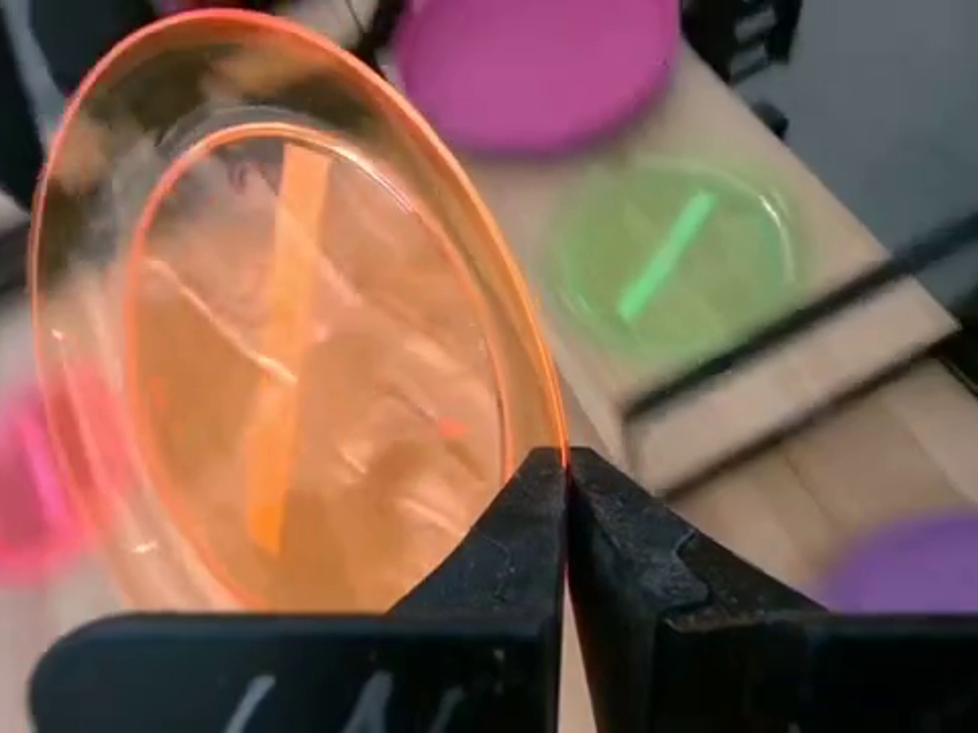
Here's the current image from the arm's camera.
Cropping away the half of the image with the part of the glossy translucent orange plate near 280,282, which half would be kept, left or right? Right.
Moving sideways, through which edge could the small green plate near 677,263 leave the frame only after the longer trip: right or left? Left.
